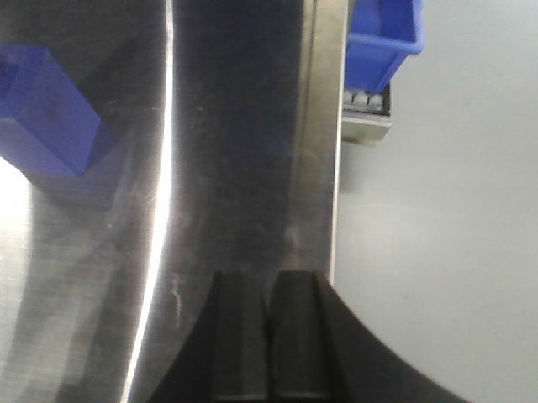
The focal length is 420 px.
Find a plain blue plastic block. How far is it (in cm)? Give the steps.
Position in the image: (49, 123)
Edge pixels: (50, 54), (50, 173)
Apparent size = 173 − 54 = 119 px
Actual size ≈ 7.3 cm
Depth = focal length × actual size / apparent size = 420 × 7.3 / 119 = 25.8 cm
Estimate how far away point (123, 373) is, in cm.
22.3
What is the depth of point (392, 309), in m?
1.00
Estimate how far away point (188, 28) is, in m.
0.32
